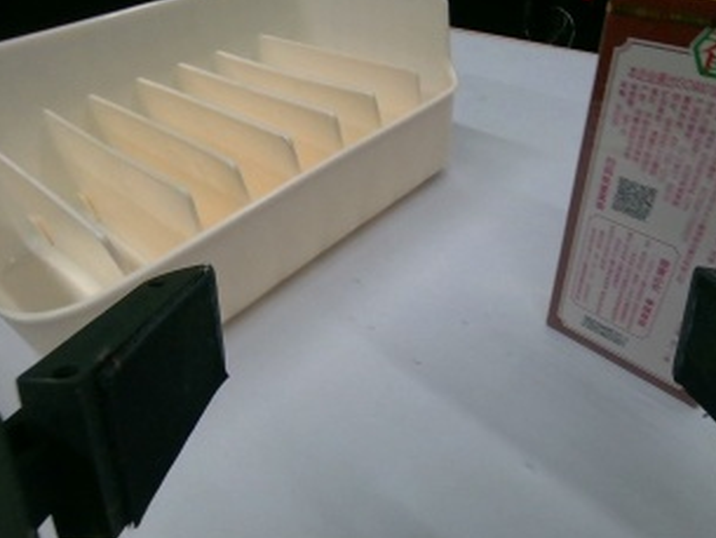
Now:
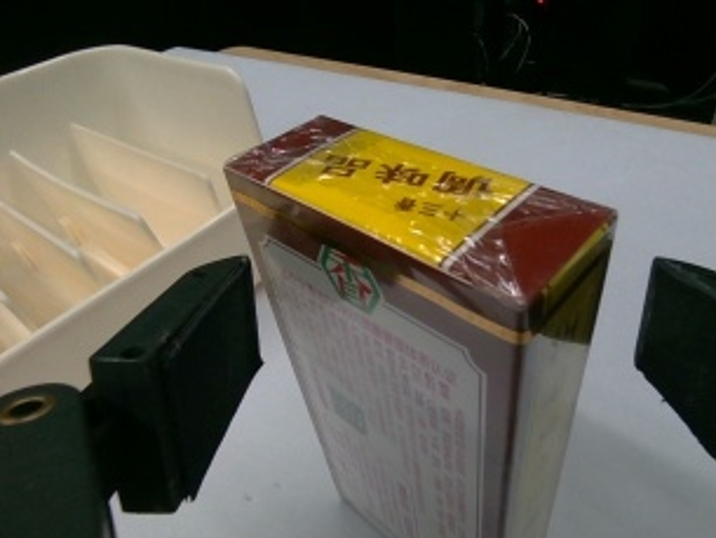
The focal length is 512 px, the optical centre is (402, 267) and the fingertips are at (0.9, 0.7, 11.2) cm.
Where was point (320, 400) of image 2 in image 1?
[596, 201]
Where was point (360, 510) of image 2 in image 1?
[572, 326]
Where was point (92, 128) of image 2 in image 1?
[285, 38]
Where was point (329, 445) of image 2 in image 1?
[575, 254]
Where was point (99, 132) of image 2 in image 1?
[295, 41]
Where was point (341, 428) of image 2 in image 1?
[609, 225]
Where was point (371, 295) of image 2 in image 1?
out of view
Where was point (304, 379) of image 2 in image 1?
[585, 184]
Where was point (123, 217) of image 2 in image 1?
[355, 94]
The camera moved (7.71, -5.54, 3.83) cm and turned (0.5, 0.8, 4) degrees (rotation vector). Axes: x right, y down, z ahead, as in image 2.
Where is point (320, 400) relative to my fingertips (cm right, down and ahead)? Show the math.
In image 1: (596, 201)
Lens distortion: small
Without the rotation = (596, 201) rotated by (-0.5, -0.8, -4) degrees = (583, 193)
Shift in x = 583 - 320 = 263 px
Pixels from centre = 583 - 402 = 181 px
Depth = (focal length * move right - pixels from centre * move ahead) / shift = (512 * 7.71 - 181 * 3.83) / 263 = (3947.52 - 693.23) / 263 = 3254.29 / 263 = 12.4 cm
Right of the camera = (x - centre x) * depth / focal length = (320 - 402) * 12.4 / 512 = -2.0 cm
Down from the camera = (y - centre y) * depth / focal length = (400 - 267) * 12.4 / 512 = 3.2 cm
From the fingertips = (right, down, depth) - fingertips = (-2.0, 3.2, 12.4) - (0.9, 0.7, 11.2) = (-2.9, 2.5, 1.2) cm
Between the fingers? no
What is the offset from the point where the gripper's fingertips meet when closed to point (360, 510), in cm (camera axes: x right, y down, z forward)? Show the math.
In image 1: (572, 326)
Lens distortion: small
Without the rotation = (572, 326) rotated by (-0.5, -0.8, -4) degrees = (568, 319)
Shift in x = 568 - 360 = 208 px
Pixels from centre = 568 - 402 = 166 px
Depth = (focal length * move right - pixels from centre * move ahead) / shift = (512 * 7.71 - 166 * 3.83) / 208 = (3947.52 - 635.78) / 208 = 3311.74 / 208 = 15.9 cm
Right of the camera = (x - centre x) * depth / focal length = (360 - 402) * 15.9 / 512 = -1.3 cm
Down from the camera = (y - centre y) * depth / focal length = (510 - 267) * 15.9 / 512 = 7.5 cm
From the fingertips = (right, down, depth) - fingertips = (-1.3, 7.5, 15.9) - (0.9, 0.7, 11.2) = (-2.2, 6.8, 4.7) cm
Between the fingers? no
